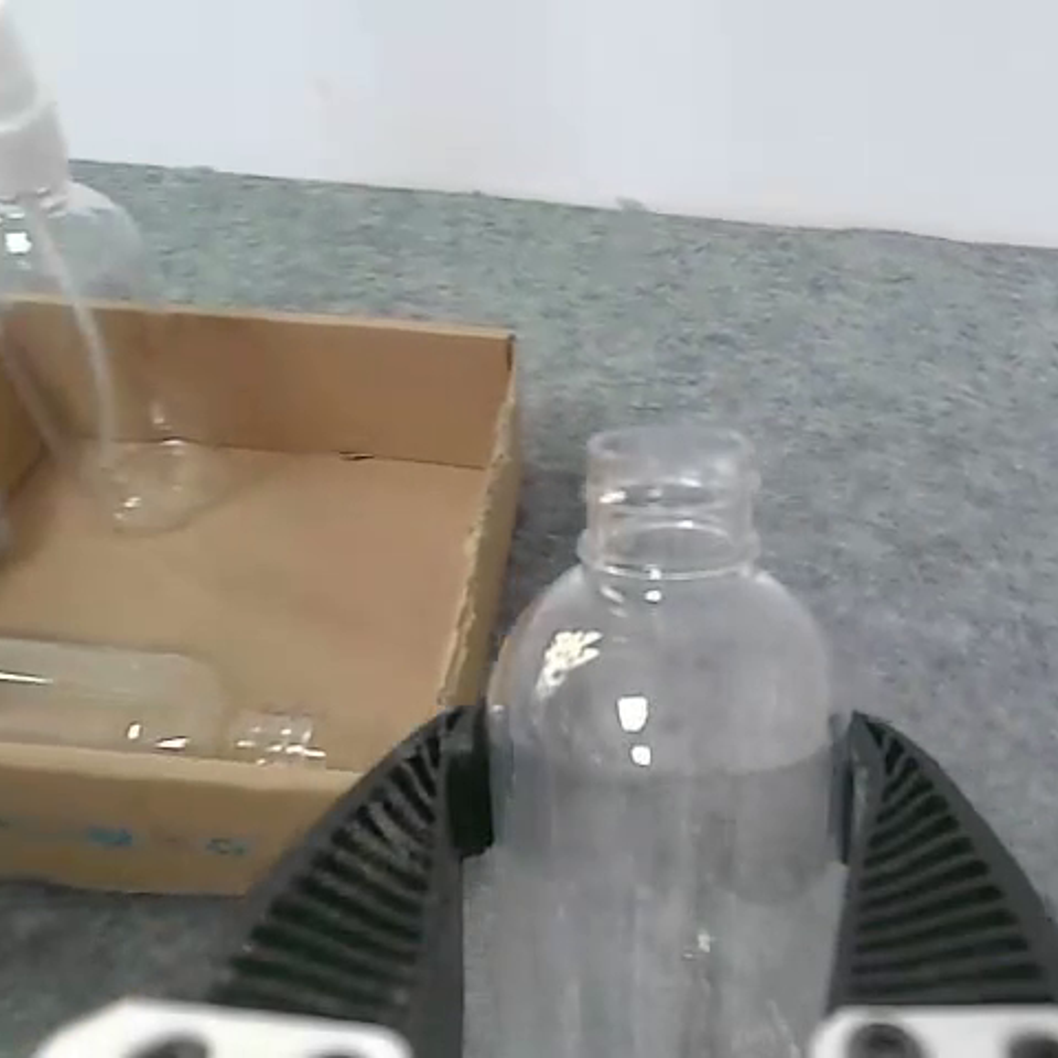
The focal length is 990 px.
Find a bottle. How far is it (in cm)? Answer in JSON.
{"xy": [664, 721], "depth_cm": 11.3}
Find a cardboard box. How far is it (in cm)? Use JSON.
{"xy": [336, 585], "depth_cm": 27.7}
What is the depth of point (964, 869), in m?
0.10
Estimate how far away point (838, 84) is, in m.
0.38
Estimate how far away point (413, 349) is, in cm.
28.2
